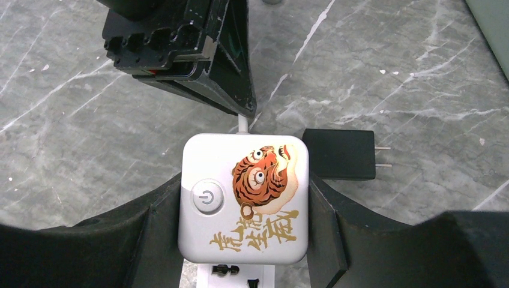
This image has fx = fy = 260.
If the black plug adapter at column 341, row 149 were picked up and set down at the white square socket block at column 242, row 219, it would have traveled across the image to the left.
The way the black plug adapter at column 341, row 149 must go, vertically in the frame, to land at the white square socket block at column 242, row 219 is down.
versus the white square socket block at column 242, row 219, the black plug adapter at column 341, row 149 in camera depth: farther
